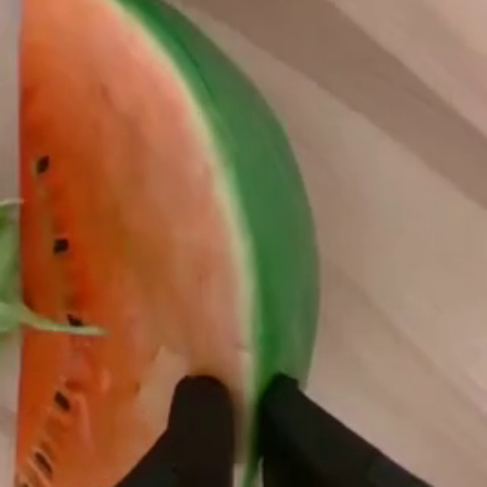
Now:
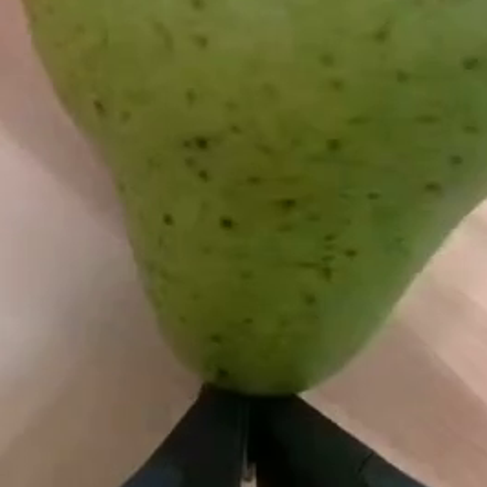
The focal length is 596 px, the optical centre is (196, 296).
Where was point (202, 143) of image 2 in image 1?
out of view
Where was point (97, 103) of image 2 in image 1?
out of view
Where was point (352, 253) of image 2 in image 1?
out of view
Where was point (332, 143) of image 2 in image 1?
out of view
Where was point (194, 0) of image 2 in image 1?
out of view
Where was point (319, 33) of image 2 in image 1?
out of view
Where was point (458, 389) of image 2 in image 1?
out of view
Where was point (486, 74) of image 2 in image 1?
out of view
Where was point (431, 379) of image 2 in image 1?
out of view
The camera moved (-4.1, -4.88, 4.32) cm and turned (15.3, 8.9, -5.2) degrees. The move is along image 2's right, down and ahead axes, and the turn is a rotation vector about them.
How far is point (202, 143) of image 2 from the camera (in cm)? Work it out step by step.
Same point in image 1: out of view, so can't triangulate
Depth by eye ≈ 6.1 cm
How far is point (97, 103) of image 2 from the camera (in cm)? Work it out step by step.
Same point in image 1: out of view, so can't triangulate
Depth by eye ≈ 6.4 cm
